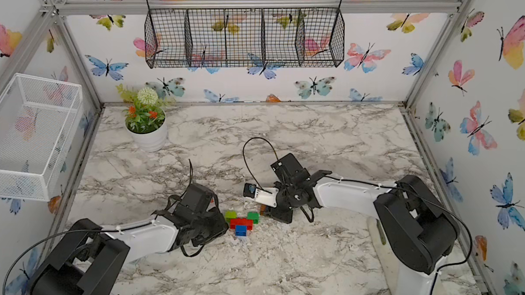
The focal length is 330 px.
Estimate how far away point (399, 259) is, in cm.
53.9
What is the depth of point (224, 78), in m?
1.199
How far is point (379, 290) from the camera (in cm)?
82.5
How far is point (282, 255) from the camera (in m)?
0.881
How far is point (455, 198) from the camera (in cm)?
102.3
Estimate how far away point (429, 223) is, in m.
0.523
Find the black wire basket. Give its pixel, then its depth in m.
(249, 30), 0.990 m
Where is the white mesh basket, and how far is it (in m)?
(26, 138), 0.884 m
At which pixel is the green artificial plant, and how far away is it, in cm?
(145, 112), 98.8 cm
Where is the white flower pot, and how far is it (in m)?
(150, 141), 1.046 m
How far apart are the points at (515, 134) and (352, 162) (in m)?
0.417
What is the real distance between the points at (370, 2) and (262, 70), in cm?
40.0
